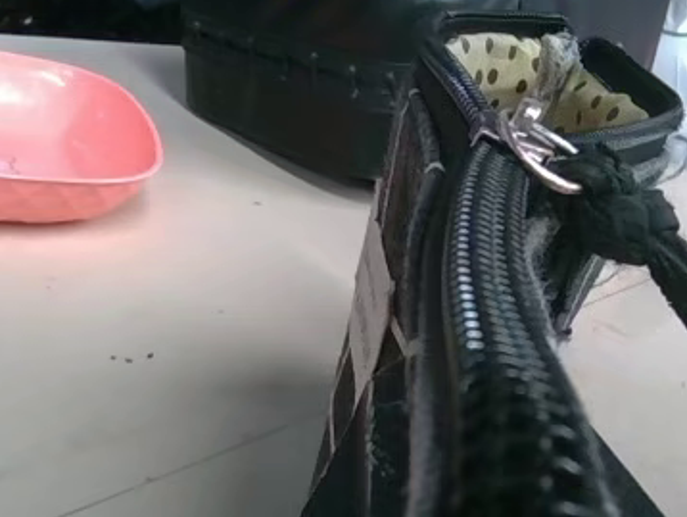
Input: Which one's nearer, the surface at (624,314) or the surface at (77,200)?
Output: the surface at (77,200)
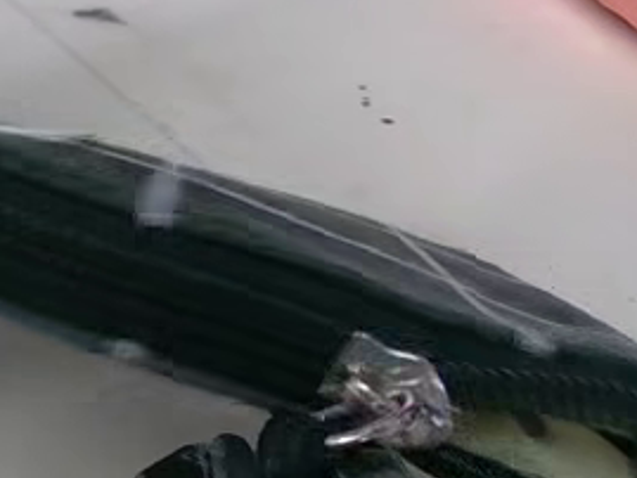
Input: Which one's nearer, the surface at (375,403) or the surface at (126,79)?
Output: the surface at (375,403)
